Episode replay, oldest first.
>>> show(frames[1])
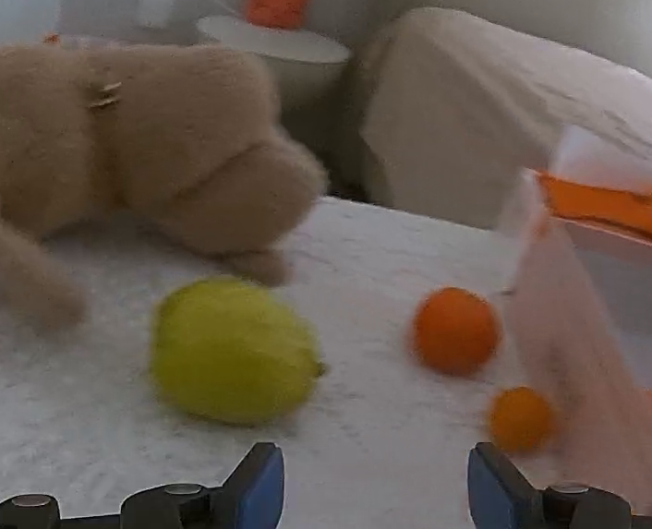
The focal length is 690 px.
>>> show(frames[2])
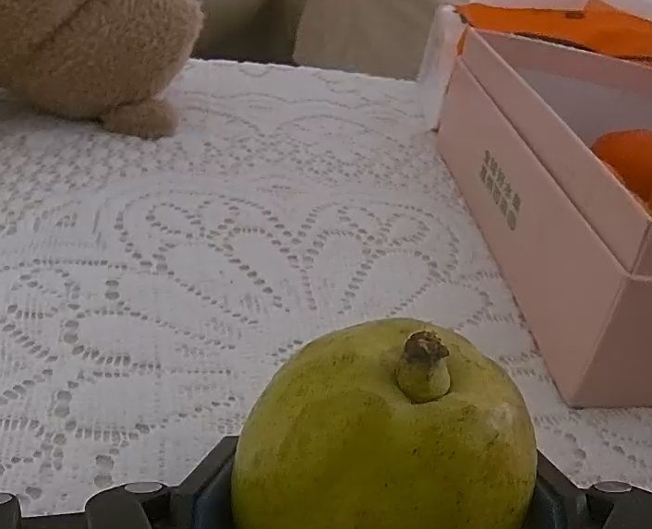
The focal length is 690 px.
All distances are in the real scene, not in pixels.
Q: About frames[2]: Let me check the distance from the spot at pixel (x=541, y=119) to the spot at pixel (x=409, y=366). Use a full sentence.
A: The estimated distance from the spot at pixel (x=409, y=366) to the spot at pixel (x=541, y=119) is 6.6 inches.
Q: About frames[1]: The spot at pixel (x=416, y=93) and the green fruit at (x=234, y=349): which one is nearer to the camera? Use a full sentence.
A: Depth-wise, of the spot at pixel (x=416, y=93) and the green fruit at (x=234, y=349), the nearer is the green fruit at (x=234, y=349).
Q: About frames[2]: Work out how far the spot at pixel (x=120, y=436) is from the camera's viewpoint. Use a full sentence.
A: The range from the camera to the spot at pixel (x=120, y=436) is 6.5 inches.
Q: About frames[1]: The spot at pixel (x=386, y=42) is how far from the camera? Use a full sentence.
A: The estimated depth of the spot at pixel (x=386, y=42) from the camera is 56.6 inches.
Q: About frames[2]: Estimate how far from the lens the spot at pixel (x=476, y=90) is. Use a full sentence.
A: The estimated depth of the spot at pixel (x=476, y=90) from the camera is 11.9 inches.
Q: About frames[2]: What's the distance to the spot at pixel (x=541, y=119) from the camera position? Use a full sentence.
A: From the lens, the spot at pixel (x=541, y=119) is about 9.4 inches away.
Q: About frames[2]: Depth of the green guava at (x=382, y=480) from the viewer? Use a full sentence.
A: Measured from the camera, the green guava at (x=382, y=480) is 3.7 inches away.
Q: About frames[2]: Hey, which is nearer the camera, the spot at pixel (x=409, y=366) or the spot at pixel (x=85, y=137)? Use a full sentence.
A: Comparing the spot at pixel (x=409, y=366) with the spot at pixel (x=85, y=137), the nearer to the camera is the spot at pixel (x=409, y=366).
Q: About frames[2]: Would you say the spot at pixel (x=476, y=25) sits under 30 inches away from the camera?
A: yes
